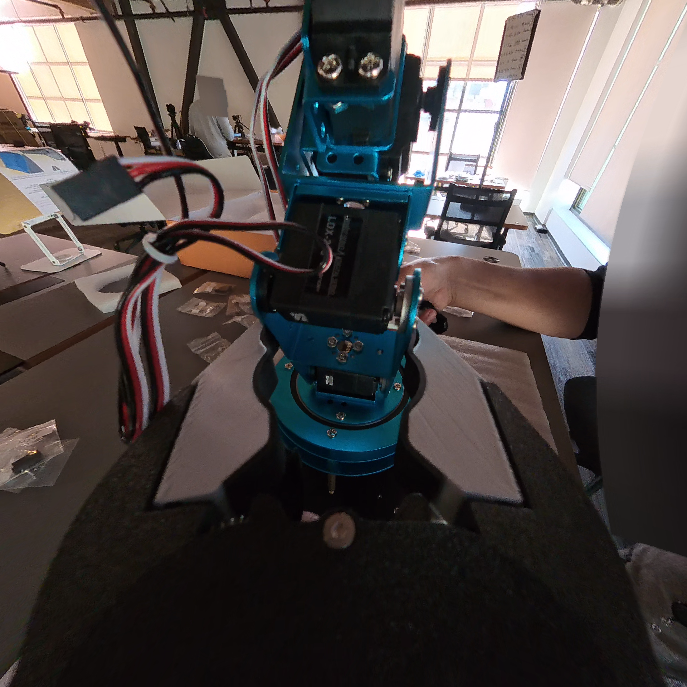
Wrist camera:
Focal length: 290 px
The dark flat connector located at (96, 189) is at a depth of 76 millimetres.
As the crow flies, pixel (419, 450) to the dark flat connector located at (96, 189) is 107 millimetres.
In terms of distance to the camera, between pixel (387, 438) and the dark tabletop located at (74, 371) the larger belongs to the dark tabletop located at (74, 371).
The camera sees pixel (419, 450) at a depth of 70 millimetres.
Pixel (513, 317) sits 394 millimetres from the camera.
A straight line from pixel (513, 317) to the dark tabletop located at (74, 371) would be 548 millimetres long.
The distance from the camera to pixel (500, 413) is 80 millimetres.
